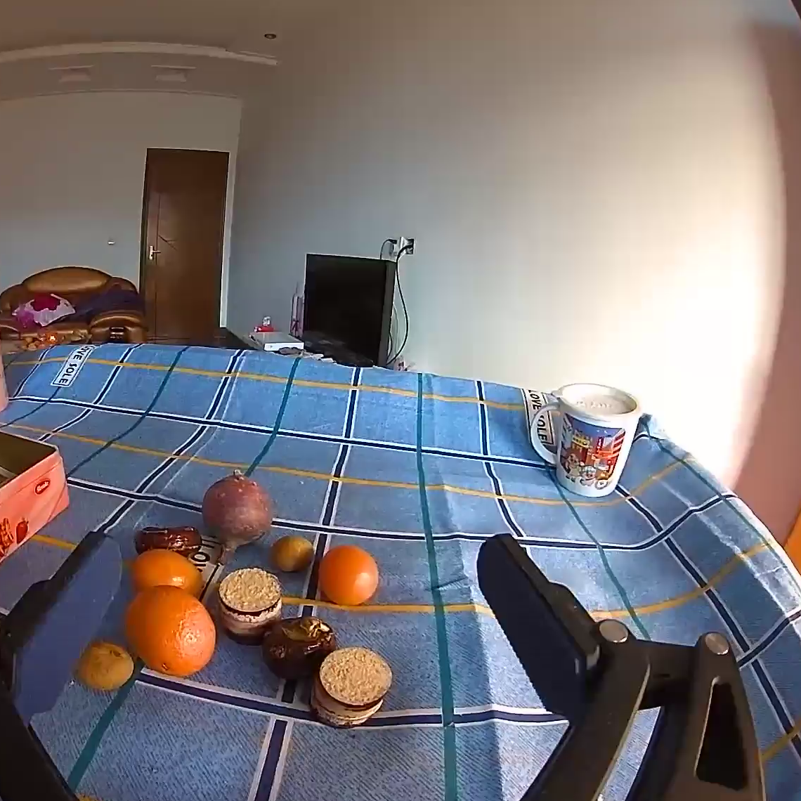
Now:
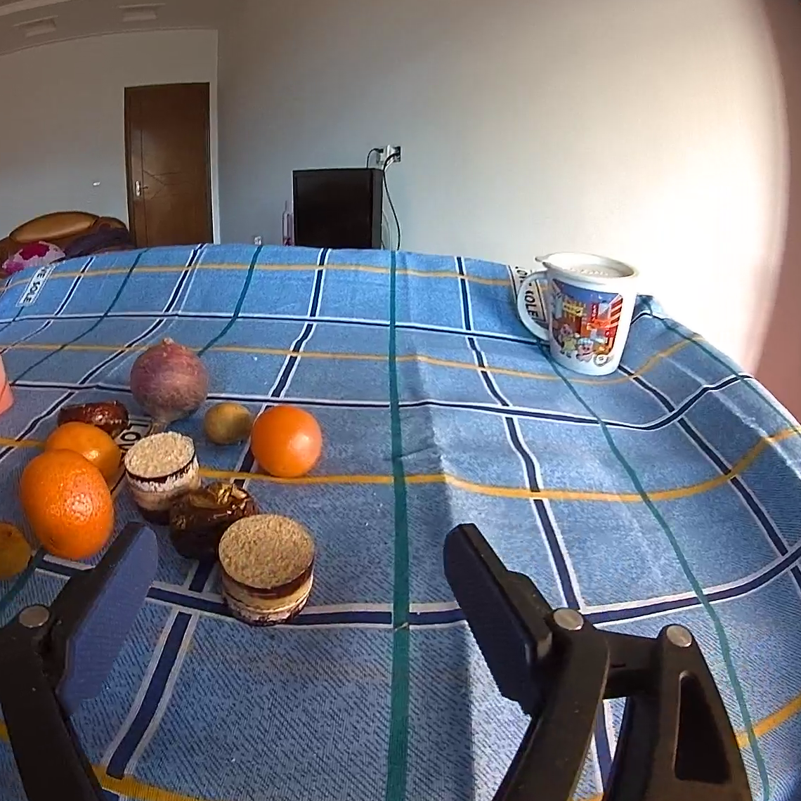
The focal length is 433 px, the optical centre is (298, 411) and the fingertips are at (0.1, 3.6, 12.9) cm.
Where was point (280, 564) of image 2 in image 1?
[368, 686]
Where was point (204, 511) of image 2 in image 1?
[298, 642]
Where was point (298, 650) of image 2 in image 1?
[374, 745]
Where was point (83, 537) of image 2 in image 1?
[195, 663]
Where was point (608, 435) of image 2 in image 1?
[604, 557]
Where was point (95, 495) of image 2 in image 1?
[207, 630]
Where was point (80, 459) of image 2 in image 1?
[190, 597]
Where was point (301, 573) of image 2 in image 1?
[384, 693]
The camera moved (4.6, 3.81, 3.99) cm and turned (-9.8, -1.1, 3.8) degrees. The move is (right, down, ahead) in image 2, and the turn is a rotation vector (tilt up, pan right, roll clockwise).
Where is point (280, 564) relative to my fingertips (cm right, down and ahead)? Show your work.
In image 1: (368, 686)
Lens distortion: too large to triangulate
Depth ≈ 13.4 cm
Right of the camera ≈ -0.6 cm
Down from the camera ≈ 4.9 cm
From the fingertips = (right, down, depth) - fingertips = (-0.6, 4.9, 13.4) - (0.1, 3.6, 12.9) = (-0.7, 1.3, 0.5) cm
If I closed now, would that point be between the fingertips? maybe
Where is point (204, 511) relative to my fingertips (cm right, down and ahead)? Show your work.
In image 1: (298, 642)
Lens distortion: large, but it mostly cancels out here
Without the rotation = (298, 642) rotated by (9.8, 1.1, -3.8) degrees = (318, 553)
Disparity in x = 318 - 204 = 114 px
Pixels from centre = 318 - 298 = 20 px
Depth = (focal length · move right - pixels from centre · move ahead) / disparity = (433 · 4.6 - 20 · 3.99) / 114 = (1991.8 - 79.8) / 114 = 1912 / 114 = 16.8 cm
Right of the camera ≈ -3.8 cm
Down from the camera ≈ 4.0 cm
From the fingertips = (right, down, depth) - fingertips = (-3.8, 4.0, 16.8) - (0.1, 3.6, 12.9) = (-3.9, 0.4, 3.9) cm
If I closed now, would that point be between the fingertips? no
